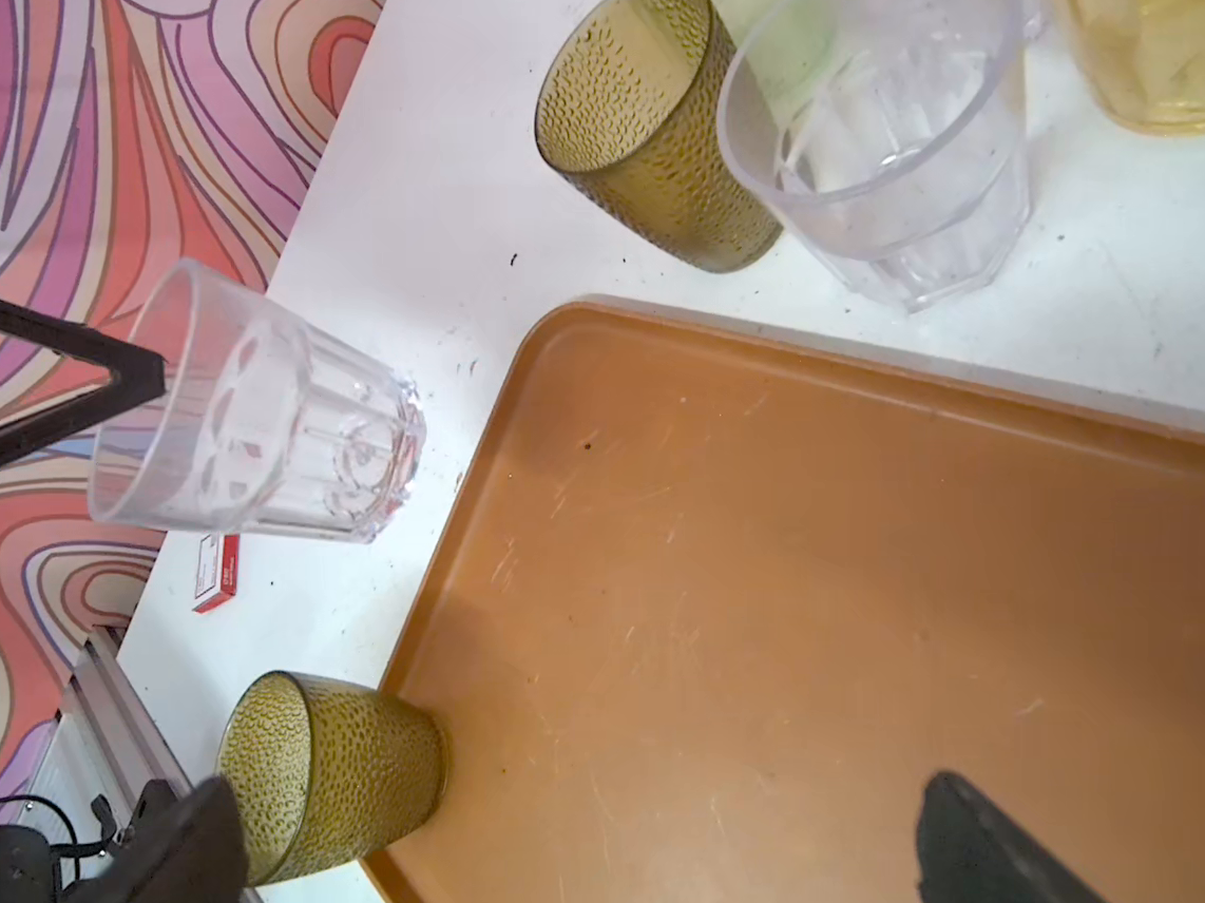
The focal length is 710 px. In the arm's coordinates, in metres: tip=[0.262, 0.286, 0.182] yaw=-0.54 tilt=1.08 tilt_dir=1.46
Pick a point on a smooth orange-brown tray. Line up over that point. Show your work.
Smooth orange-brown tray: at (795, 577)
Going straight down, the gripper lands at: (902, 798)
Offset right in the picture ≈ -0.022 m
Offset up in the picture ≈ 0.065 m
Picture right, in the arm's axes = (cos(yaw), sin(yaw)) = (cos(-0.54), sin(-0.54)) = (0.858, -0.514)
Picture up, in the arm's axes = (-sin(yaw), cos(yaw)) = (0.514, 0.858)
Move = offset right × picture right + offset up × picture up = -0.022 × (0.858, -0.514) + 0.065 × (0.514, 0.858) = (0.015, 0.067) m
Goal = tip + move = (0.262, 0.286) + (0.015, 0.067) = (0.277, 0.353) m
Distance to move = √(0.015² + 0.067²) = 0.069 m
Lined up before moving (within 0.02 m)? 0.069 ≥ 0.02, so no
